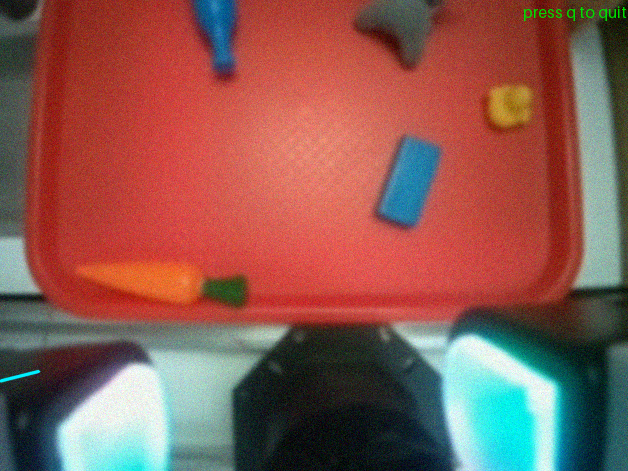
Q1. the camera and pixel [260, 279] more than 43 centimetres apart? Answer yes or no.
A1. No.

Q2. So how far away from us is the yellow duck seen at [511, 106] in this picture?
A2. 27.5 centimetres.

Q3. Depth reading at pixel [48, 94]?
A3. 27.3 centimetres.

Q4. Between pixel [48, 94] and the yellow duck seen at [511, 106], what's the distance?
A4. 34.7 centimetres.

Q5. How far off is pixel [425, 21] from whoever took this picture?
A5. 26.9 centimetres.

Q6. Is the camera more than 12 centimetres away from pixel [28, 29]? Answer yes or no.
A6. Yes.

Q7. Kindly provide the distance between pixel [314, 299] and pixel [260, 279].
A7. 4.2 centimetres.

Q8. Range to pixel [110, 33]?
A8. 28.6 centimetres.

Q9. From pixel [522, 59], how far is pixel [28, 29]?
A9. 40.5 centimetres.

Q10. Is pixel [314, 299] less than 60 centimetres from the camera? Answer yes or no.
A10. Yes.

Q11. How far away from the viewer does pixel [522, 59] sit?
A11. 29.8 centimetres.

